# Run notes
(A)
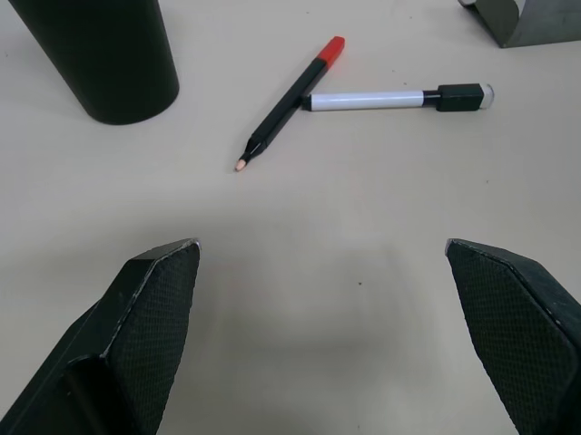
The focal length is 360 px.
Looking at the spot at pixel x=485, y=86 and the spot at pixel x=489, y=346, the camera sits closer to the spot at pixel x=489, y=346.
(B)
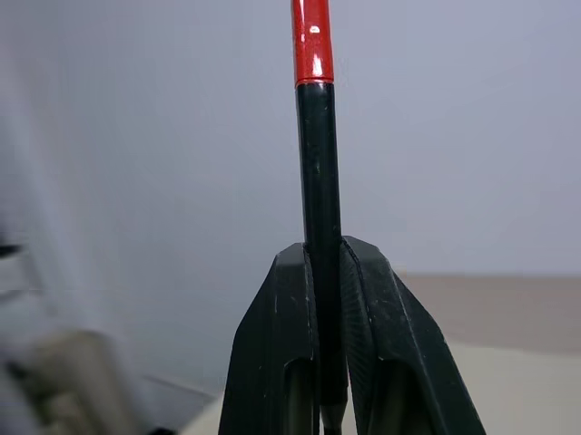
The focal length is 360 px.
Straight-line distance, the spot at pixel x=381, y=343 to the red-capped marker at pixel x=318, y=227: 3.7 centimetres.
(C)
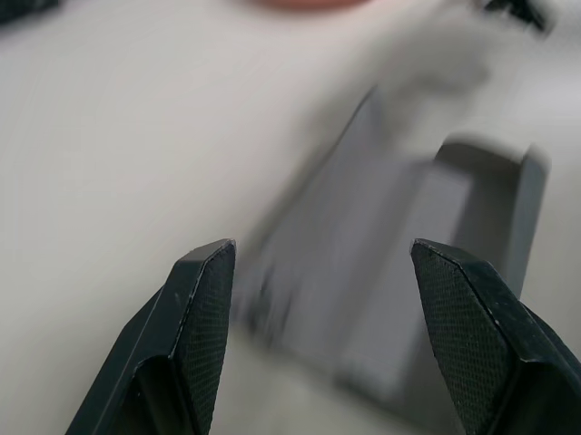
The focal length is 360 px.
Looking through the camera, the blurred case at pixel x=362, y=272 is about 18.8 centimetres away.
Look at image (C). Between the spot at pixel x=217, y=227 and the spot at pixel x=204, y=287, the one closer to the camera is the spot at pixel x=204, y=287.
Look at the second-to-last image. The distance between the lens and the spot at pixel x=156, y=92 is 76.8 centimetres.
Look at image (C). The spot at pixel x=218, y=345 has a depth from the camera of 8.1 centimetres.
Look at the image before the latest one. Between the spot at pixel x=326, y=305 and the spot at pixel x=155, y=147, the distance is 80.7 centimetres.
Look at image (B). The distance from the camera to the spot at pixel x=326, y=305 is 9.0 centimetres.
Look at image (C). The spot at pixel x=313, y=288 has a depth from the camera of 18.5 centimetres.
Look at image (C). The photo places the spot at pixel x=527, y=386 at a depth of 5.8 centimetres.
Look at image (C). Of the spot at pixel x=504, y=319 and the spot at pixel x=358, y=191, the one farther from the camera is the spot at pixel x=358, y=191.
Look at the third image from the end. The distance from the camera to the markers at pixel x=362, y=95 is 20.7 centimetres.
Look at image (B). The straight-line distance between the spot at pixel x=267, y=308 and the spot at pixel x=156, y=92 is 80.9 centimetres.
